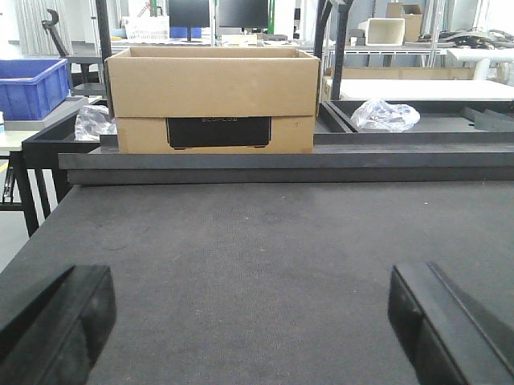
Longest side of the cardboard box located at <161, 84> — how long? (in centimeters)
~44.6 cm

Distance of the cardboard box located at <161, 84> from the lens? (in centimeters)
~84.7 cm

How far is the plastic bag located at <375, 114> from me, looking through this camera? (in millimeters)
~1662 mm

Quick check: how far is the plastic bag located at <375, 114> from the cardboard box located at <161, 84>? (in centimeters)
~108.4 cm

